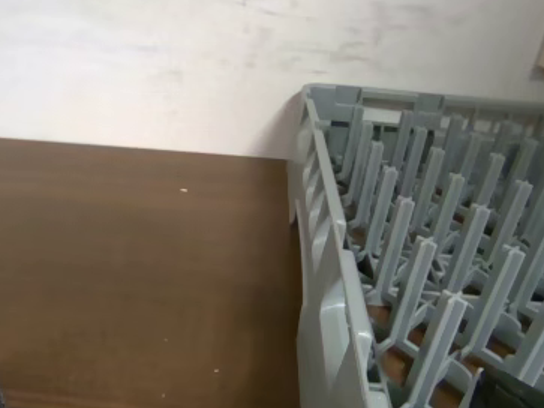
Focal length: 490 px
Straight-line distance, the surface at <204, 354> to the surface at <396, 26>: 17 inches.
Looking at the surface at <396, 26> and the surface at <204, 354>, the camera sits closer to the surface at <204, 354>.
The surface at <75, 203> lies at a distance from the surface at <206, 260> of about 6 inches.
